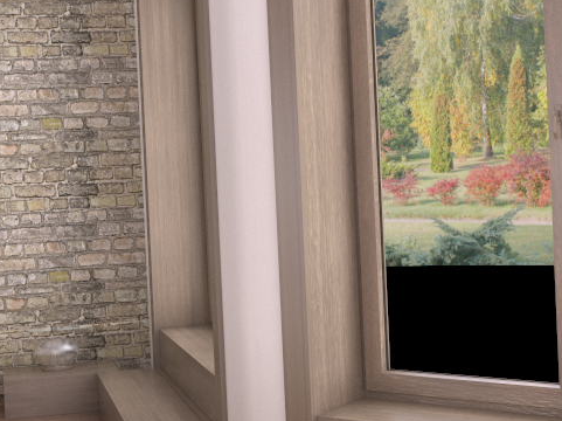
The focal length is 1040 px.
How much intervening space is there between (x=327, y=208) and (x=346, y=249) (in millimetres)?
211

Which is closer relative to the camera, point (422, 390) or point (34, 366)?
point (422, 390)

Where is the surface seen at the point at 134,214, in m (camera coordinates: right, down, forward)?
(-0.97, 0.03, 6.84)

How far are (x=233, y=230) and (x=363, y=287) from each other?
586mm

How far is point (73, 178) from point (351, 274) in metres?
3.05

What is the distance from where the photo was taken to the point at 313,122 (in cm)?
400

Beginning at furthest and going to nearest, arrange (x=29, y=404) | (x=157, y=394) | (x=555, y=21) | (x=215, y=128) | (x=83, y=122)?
(x=83, y=122)
(x=29, y=404)
(x=157, y=394)
(x=215, y=128)
(x=555, y=21)

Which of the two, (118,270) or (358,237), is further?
(118,270)

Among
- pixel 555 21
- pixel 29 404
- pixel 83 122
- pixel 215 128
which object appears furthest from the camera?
pixel 83 122

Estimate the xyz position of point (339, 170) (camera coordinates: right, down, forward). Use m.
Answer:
(0.23, -0.16, 4.14)

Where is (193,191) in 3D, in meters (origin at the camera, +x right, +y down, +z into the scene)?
(-0.55, -0.12, 6.50)

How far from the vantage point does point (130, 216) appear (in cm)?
683

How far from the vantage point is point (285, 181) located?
3951 millimetres

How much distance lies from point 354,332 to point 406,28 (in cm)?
123

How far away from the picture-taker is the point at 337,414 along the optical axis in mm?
3975

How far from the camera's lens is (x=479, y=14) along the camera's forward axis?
3.90 meters

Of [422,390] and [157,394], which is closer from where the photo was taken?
[422,390]

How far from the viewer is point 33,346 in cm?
668

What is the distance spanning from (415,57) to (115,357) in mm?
3565

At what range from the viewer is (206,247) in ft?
21.4

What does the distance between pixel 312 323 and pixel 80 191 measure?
318cm

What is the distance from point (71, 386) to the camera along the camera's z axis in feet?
20.7

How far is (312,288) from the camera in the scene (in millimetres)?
3964
